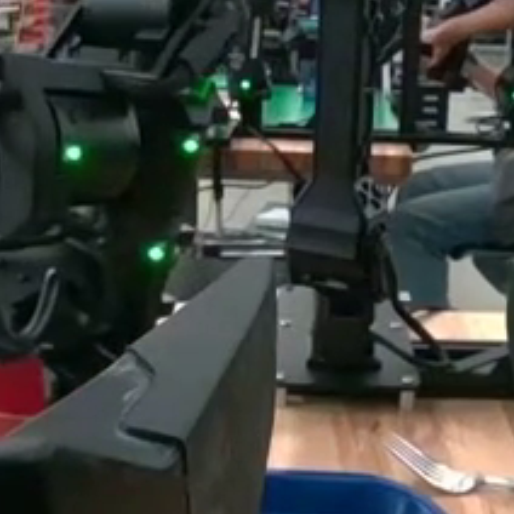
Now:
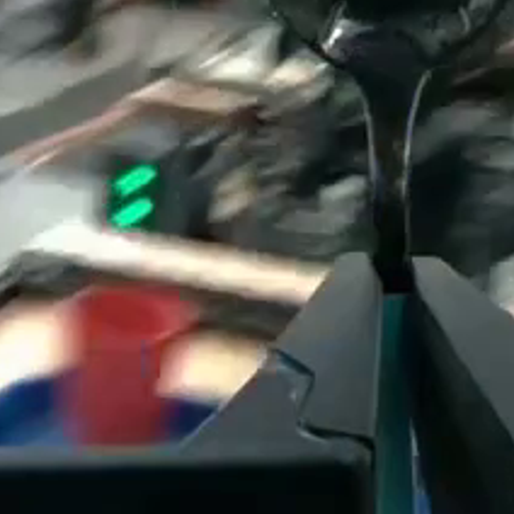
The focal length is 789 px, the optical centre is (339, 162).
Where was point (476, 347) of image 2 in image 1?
on the gripper
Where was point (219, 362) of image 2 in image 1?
hidden
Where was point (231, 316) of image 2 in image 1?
hidden
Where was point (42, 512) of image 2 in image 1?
on the gripper
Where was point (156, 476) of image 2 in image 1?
on the gripper
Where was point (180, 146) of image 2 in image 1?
hidden
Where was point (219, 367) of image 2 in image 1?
hidden
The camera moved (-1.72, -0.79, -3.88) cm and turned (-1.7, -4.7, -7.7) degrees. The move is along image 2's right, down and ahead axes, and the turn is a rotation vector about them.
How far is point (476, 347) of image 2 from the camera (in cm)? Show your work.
Match in image 1: it moves with the camera, so can't triangulate
Depth: about 7.8 cm
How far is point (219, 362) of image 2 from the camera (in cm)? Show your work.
Match in image 1: hidden, so can't triangulate
Depth: about 66.5 cm
